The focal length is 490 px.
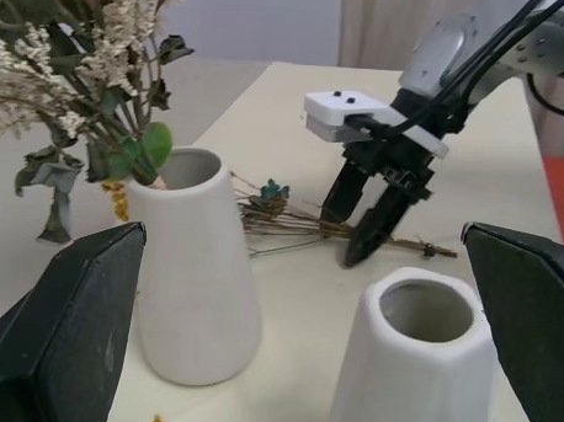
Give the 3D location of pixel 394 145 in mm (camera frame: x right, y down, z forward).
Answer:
(81, -47, 351)

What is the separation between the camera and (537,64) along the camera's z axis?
34.5 centimetres

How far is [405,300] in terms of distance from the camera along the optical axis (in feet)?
0.602

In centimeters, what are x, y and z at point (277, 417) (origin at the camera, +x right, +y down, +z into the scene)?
(-0.3, 12.2, 28.4)

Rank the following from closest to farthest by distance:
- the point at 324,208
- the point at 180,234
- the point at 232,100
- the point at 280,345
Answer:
1. the point at 180,234
2. the point at 280,345
3. the point at 324,208
4. the point at 232,100

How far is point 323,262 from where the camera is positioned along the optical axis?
1.304ft

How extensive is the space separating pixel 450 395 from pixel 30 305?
5.36 inches

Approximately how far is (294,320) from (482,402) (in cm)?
18.8

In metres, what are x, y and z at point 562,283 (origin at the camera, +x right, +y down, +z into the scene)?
(0.042, 0.011, 0.074)

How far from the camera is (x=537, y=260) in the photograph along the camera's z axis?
3.15 inches

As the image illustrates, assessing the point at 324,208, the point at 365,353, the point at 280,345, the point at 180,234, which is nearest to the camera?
the point at 365,353

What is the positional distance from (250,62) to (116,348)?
817mm

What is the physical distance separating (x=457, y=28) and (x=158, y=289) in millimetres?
273

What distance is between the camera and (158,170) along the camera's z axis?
272 mm

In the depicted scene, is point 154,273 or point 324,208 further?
point 324,208

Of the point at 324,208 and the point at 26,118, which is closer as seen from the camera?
the point at 26,118

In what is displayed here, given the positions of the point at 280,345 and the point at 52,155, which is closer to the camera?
the point at 52,155

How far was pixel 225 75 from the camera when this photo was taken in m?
0.792

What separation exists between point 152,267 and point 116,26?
0.416ft

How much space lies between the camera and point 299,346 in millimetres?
328

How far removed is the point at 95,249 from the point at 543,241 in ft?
0.250

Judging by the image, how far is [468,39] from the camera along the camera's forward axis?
1.110 ft

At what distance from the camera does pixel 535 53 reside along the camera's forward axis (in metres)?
0.336
